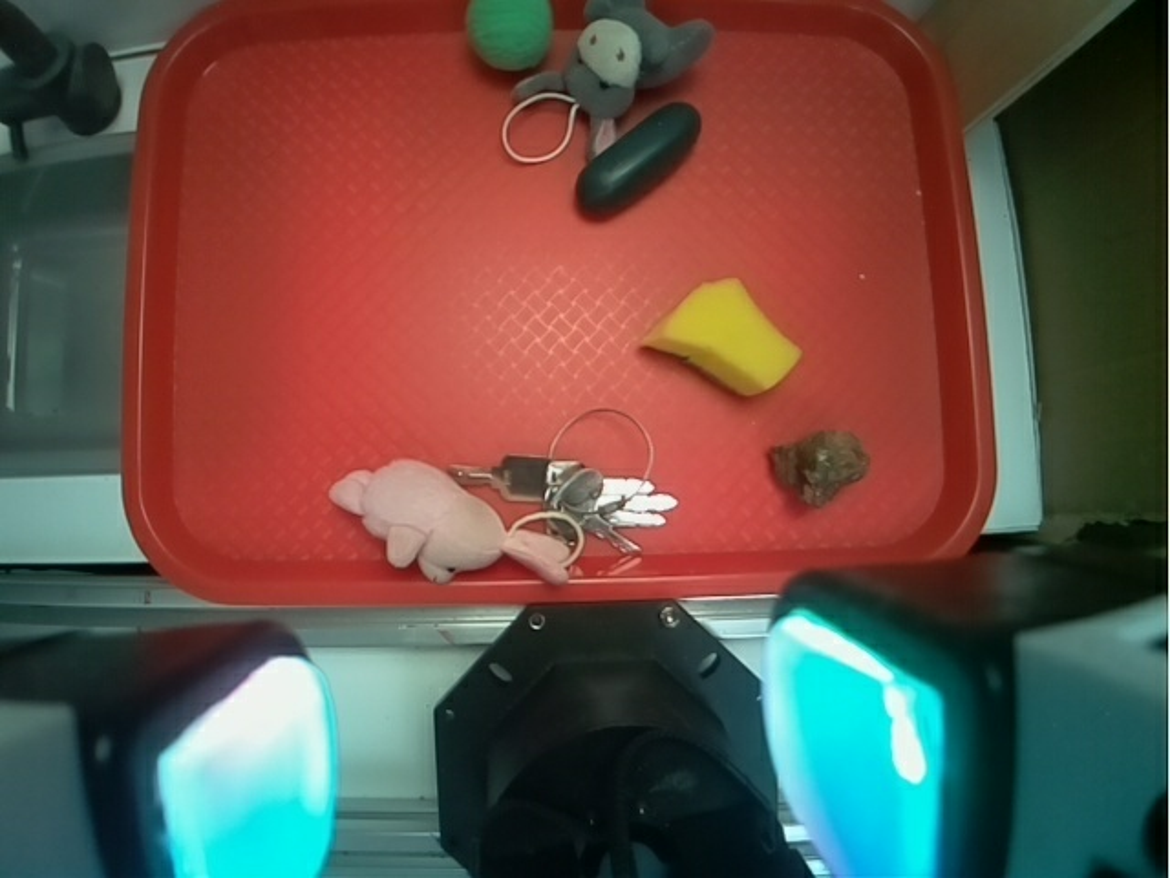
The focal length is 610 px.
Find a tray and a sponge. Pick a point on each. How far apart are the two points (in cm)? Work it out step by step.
Tray: pixel (364, 275), depth ≈ 30.0 cm
Sponge: pixel (724, 339), depth ≈ 28.1 cm
Gap across the image ≈ 17.8 cm
Depth gap = 30.0 - 28.1 = 1.9 cm
Total distance = sqrt(gap across the image^2 + depth gap^2) = sqrt(17.8^2 + 1.9^2) = 17.9 cm
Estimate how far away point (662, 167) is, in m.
0.290
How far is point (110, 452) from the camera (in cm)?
30.4
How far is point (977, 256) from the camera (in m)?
0.291
